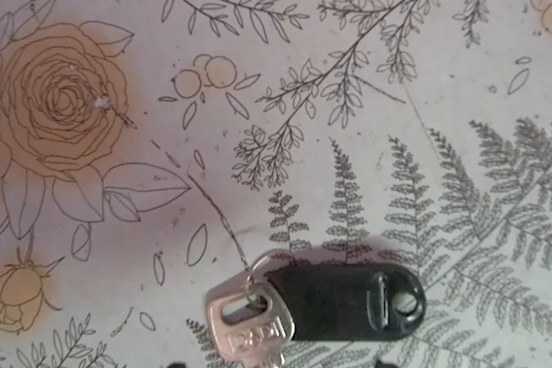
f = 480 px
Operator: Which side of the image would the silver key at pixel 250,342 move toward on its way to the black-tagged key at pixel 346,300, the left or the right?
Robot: Right
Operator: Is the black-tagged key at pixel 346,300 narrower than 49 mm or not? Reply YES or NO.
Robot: YES
